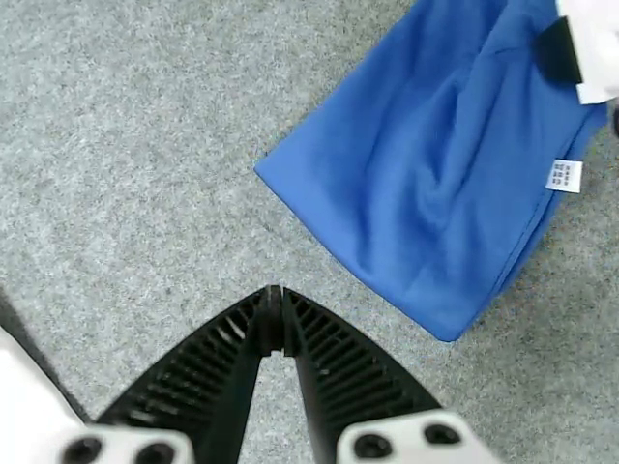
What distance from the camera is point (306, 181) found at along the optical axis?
26.6 cm

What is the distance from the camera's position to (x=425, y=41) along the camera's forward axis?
257mm

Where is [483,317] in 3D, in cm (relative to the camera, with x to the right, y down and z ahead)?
(11.1, 5.4, 26.4)

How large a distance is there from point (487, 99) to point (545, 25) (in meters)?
0.049

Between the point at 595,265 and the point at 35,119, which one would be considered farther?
the point at 35,119

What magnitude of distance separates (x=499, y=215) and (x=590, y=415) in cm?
12.9

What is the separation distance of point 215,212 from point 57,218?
4.66 inches

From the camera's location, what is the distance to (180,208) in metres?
0.294

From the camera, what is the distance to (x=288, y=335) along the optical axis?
118 millimetres

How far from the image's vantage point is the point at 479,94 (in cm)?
24.9

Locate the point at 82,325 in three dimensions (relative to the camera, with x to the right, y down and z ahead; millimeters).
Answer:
(-153, 70, 316)

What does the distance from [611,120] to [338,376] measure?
241mm

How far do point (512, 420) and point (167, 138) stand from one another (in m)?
0.278

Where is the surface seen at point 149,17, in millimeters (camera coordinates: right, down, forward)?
(-96, -137, 289)

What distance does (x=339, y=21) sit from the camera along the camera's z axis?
26.7cm

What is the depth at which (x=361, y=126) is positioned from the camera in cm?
26.3

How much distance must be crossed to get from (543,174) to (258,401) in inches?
8.82

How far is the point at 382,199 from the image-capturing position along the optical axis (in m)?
0.260

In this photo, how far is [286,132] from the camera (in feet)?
0.909

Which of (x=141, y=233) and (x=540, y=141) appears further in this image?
(x=141, y=233)
